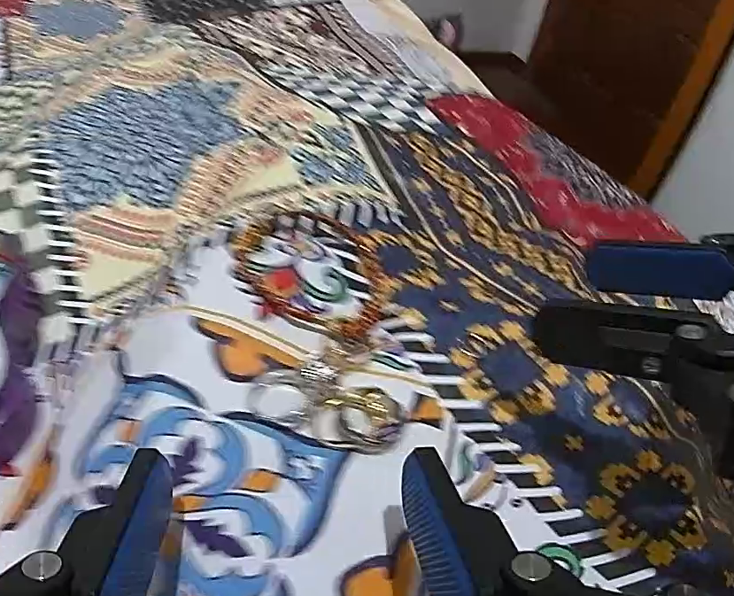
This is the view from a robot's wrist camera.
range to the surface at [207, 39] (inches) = 15.7
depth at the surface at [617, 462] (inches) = 6.1
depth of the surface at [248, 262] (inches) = 8.0
